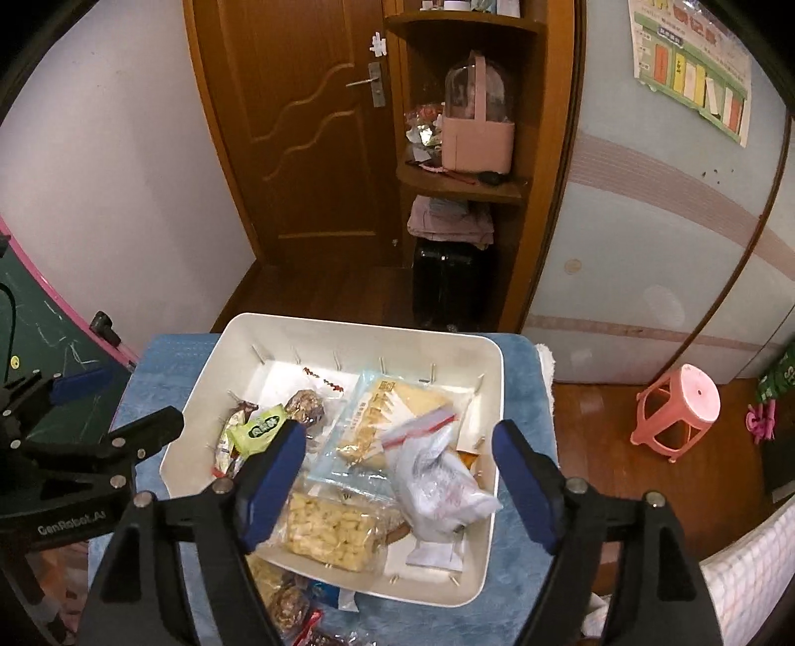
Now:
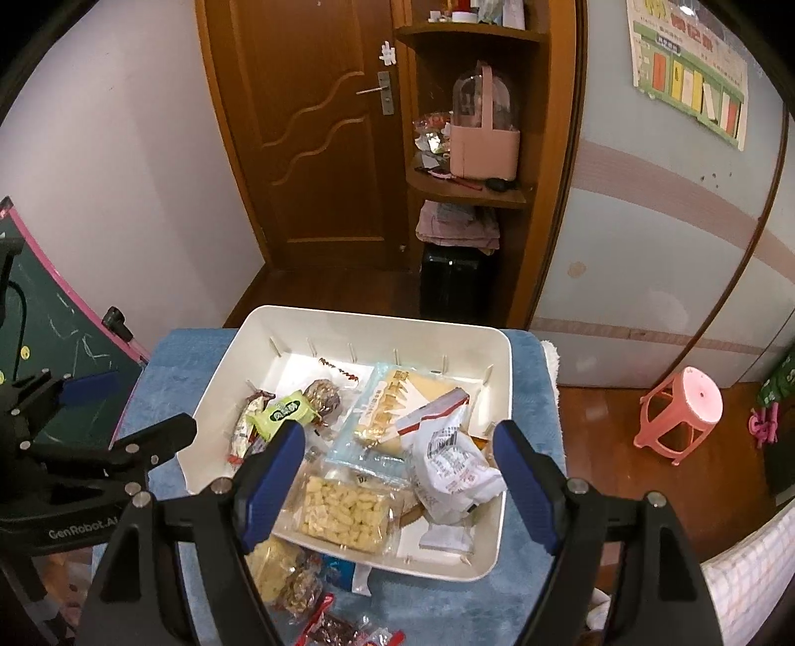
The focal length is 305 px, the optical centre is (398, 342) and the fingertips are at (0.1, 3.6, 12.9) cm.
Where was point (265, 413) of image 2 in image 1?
[245, 427]
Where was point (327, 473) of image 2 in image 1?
[310, 490]
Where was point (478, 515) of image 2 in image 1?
[466, 534]
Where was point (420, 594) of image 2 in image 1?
[408, 610]
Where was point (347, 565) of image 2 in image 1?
[330, 588]
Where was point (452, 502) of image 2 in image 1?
[439, 523]
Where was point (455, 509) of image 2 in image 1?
[442, 529]
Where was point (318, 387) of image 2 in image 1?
[301, 398]
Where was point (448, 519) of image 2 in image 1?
[436, 537]
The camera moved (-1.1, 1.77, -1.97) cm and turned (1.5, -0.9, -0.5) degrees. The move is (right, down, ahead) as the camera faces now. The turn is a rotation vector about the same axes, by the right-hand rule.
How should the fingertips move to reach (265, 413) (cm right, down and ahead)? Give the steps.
Same point in image 1: (245, 427)
Lens distortion: too large to triangulate
Estimated depth ≈ 29.5 cm
Right of the camera ≈ -14.1 cm
Down from the camera ≈ 7.5 cm
From the fingertips = (right, down, depth) - fingertips = (-14.1, 7.5, 29.5) - (0.1, 3.6, 12.9) = (-14.2, 3.9, 16.6) cm
Between the fingers? no
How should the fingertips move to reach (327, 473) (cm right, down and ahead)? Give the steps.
Same point in image 1: (310, 490)
Lens distortion: too large to triangulate
Estimated depth ≈ 28.1 cm
Right of the camera ≈ -7.2 cm
Down from the camera ≈ 13.2 cm
From the fingertips = (right, down, depth) - fingertips = (-7.2, 13.2, 28.1) - (0.1, 3.6, 12.9) = (-7.3, 9.6, 15.2) cm
Between the fingers? no
